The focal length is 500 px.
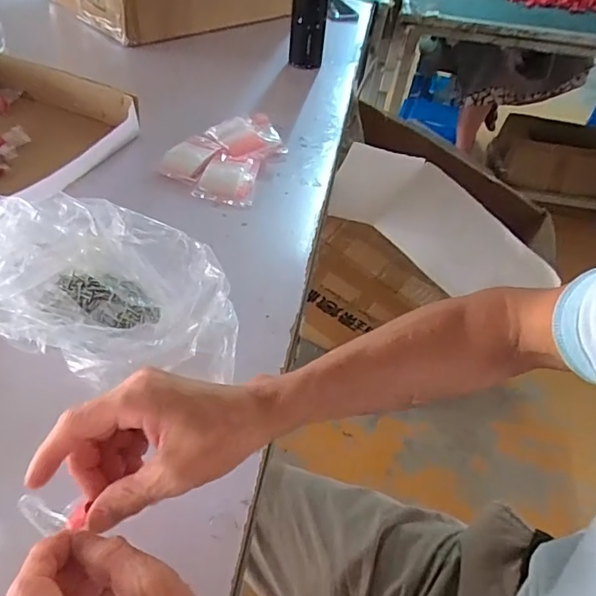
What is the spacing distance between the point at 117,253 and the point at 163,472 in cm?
27.0

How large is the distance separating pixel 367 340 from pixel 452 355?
66mm

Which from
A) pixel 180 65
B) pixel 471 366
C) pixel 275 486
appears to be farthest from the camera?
pixel 180 65

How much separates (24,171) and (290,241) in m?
0.427

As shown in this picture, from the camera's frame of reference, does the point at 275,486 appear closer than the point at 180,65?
Yes

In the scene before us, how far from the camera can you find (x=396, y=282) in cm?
110.0

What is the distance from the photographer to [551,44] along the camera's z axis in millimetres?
1519

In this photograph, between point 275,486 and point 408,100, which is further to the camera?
point 408,100

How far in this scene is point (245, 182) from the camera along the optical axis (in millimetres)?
654

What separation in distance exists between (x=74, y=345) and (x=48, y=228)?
0.447ft

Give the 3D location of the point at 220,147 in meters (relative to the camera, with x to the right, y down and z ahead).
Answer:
(-0.110, -0.213, 0.694)

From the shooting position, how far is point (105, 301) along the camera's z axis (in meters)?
0.482

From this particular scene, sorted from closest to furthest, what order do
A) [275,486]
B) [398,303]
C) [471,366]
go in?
[471,366] → [275,486] → [398,303]

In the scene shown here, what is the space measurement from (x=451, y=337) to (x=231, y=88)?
86.8 centimetres

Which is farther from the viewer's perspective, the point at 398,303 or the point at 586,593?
the point at 398,303

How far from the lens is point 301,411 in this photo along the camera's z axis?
0.339 metres

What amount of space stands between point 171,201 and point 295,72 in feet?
1.747

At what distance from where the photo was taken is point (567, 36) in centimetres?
149.6

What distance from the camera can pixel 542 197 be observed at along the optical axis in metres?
2.162

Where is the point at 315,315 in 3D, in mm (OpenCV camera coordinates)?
(40, 42, 1227)

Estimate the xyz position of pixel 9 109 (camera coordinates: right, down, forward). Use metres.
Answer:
(-0.451, -0.294, 0.739)

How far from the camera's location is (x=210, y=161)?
2.172 feet

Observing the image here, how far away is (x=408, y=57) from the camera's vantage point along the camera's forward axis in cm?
155.4
